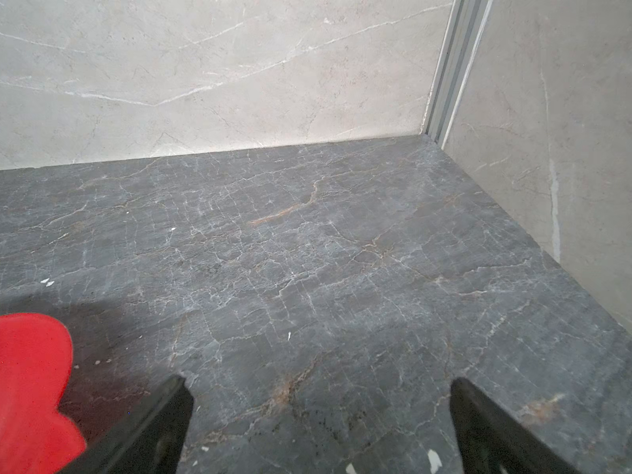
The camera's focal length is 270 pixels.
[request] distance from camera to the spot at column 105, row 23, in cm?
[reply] 33 centimeters
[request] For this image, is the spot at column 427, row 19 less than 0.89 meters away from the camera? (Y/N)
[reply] Y
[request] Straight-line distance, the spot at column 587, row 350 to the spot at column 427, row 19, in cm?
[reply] 42 centimeters
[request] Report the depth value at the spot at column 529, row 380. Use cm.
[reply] 18 centimeters
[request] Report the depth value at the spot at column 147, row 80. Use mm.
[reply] 368 millimeters
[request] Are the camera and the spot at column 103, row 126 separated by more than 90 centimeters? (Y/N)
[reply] N
